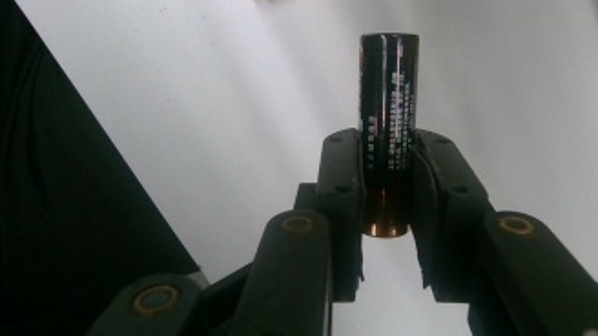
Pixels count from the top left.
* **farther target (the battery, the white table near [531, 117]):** the white table
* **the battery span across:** 1.3 cm
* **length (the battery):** 5.2 cm
